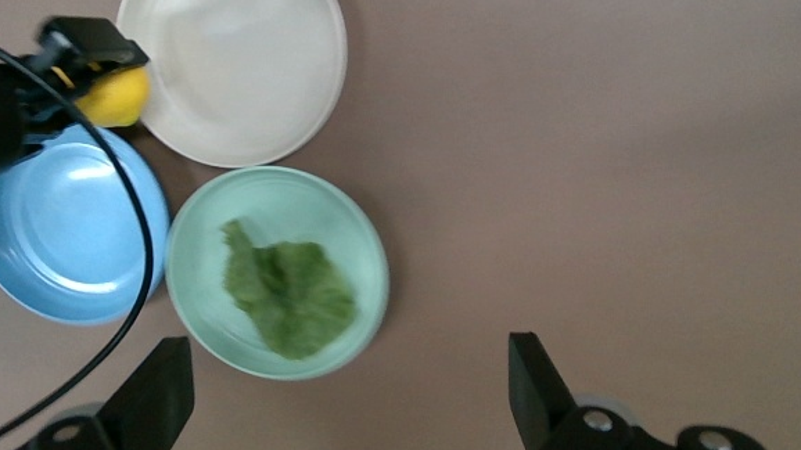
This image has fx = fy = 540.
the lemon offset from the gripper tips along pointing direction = 8.6 inches
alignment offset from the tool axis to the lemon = left: 7.0 inches, up: 2.7 inches
